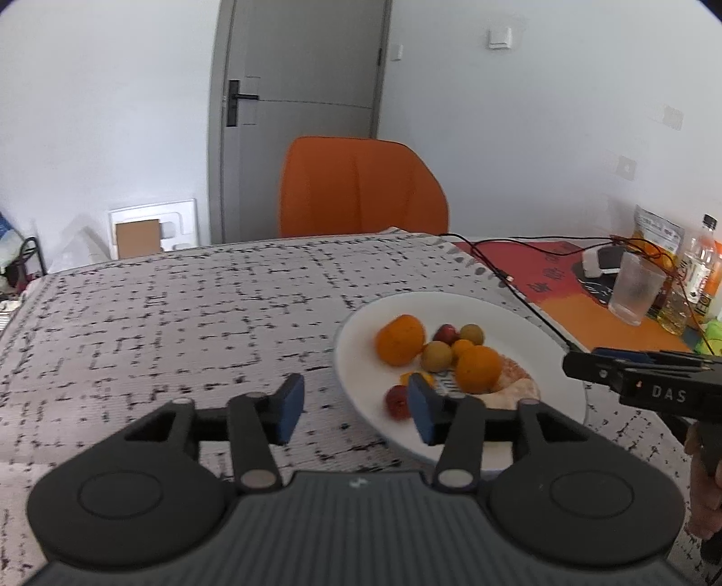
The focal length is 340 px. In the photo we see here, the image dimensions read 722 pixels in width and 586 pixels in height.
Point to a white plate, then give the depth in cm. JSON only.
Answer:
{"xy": [497, 316], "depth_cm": 31.2}

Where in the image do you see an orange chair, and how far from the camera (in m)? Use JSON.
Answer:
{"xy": [361, 199], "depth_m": 0.830}

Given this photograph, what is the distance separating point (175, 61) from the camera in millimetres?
1070

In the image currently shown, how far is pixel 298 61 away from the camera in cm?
131.0

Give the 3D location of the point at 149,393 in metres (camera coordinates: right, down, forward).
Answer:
(-0.160, 0.071, 0.215)

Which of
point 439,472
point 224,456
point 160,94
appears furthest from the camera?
point 160,94

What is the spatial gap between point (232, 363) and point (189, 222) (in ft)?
4.868

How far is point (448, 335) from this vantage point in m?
0.288

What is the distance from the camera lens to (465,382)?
0.245 m

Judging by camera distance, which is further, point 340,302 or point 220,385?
point 340,302

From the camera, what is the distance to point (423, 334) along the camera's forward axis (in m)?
0.270

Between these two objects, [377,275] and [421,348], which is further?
[377,275]

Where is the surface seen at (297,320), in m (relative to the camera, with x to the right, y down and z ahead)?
(-0.059, 0.019, 0.323)

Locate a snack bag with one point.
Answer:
(659, 232)

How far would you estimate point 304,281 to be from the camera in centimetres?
39.6

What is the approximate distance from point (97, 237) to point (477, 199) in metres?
1.762

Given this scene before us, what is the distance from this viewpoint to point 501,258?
573mm

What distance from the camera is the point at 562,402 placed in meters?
0.220

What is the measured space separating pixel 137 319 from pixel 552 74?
113.7 cm

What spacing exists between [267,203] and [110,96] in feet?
3.371
